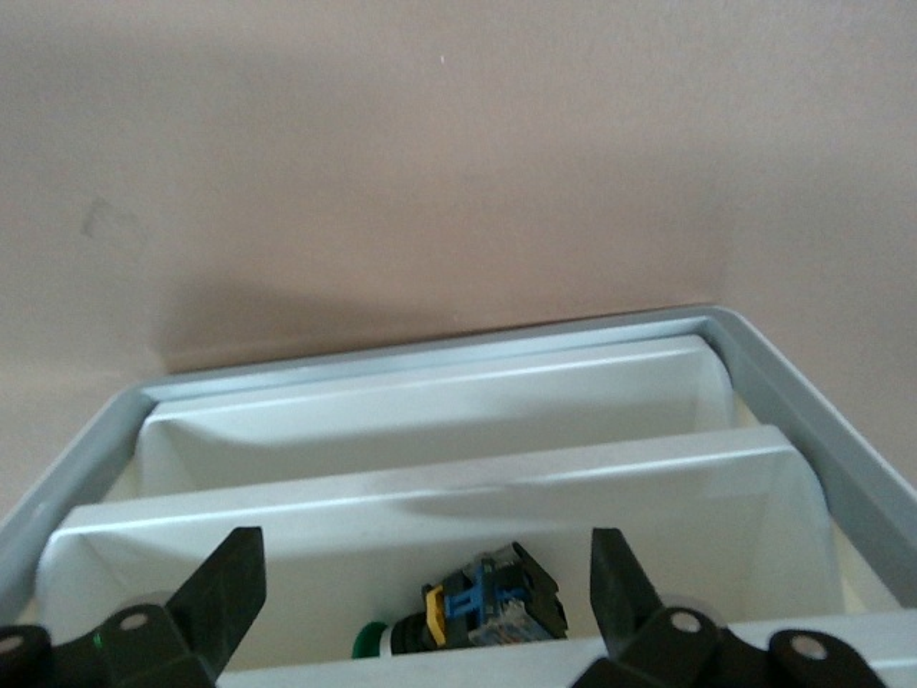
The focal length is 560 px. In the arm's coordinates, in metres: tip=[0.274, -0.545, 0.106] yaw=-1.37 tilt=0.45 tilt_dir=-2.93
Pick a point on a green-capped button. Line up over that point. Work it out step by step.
Green-capped button: pixel (479, 614)
Going straight down, the gripper lands at: (431, 503)
Offset right in the image ≈ 0.015 m
Offset up in the image ≈ -0.041 m
Image right, in the arm's axes = (cos(yaw), sin(yaw)) = (cos(-1.37), sin(-1.37)) = (0.199, -0.980)
Image up, in the arm's axes = (-sin(yaw), cos(yaw)) = (0.980, 0.199)
Move = offset right × image right + offset up × image up = 0.015 × (0.199, -0.980) + (-0.041) × (0.980, 0.199) = (-0.037, -0.023) m
Target = tip + move = (0.274, -0.545) + (-0.037, -0.023) = (0.237, -0.568) m
Distance to move = √((-0.037)² + (-0.023)²) = 0.044 m
Lined up before moving (within 0.02 m)? 0.044 ≥ 0.02, so no
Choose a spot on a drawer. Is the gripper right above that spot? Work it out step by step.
Drawer: pixel (431, 488)
Going straight down, the gripper lands at: (431, 503)
Offset right in the image ≈ 0.000 m
Offset up in the image ≈ 0.006 m
Image right, in the arm's axes = (cos(yaw), sin(yaw)) = (cos(-1.37), sin(-1.37)) = (0.199, -0.980)
Image up, in the arm's axes = (-sin(yaw), cos(yaw)) = (0.980, 0.199)
Move = offset right × image right + offset up × image up = 0.000 × (0.199, -0.980) + 0.006 × (0.980, 0.199) = (0.006, 0.001) m
Target = tip + move = (0.274, -0.545) + (0.006, 0.001) = (0.280, -0.544) m
Distance to move = √(0.006² + 0.001²) = 0.006 m
Lined up (within 0.02 m)? 0.006 < 0.02, so yes
